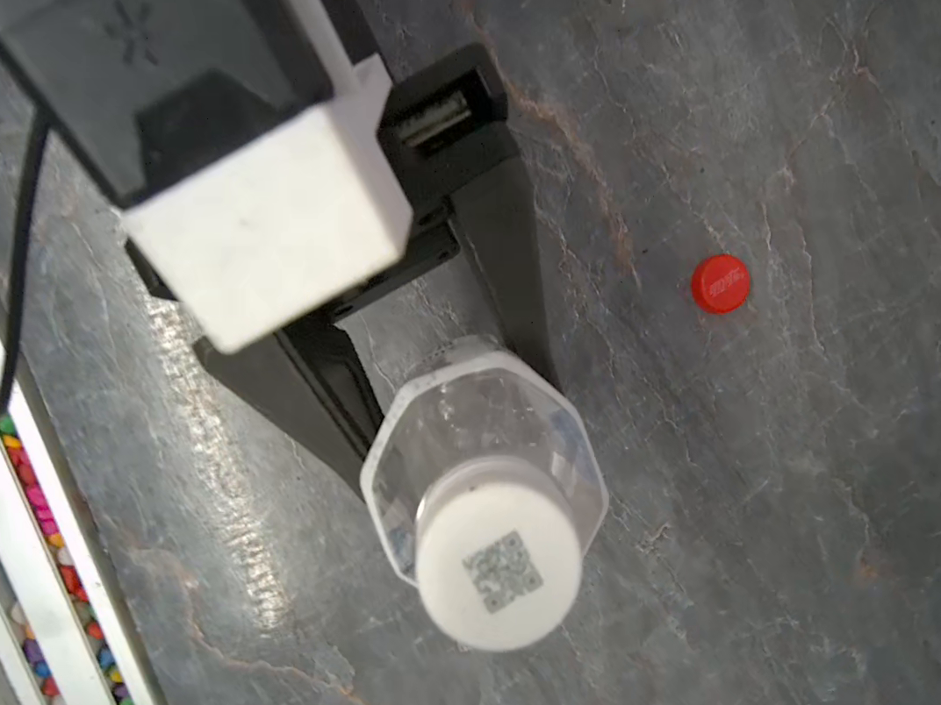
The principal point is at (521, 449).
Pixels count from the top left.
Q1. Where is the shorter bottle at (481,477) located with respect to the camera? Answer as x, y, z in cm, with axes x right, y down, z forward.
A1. [-0.9, 0.7, 10.4]

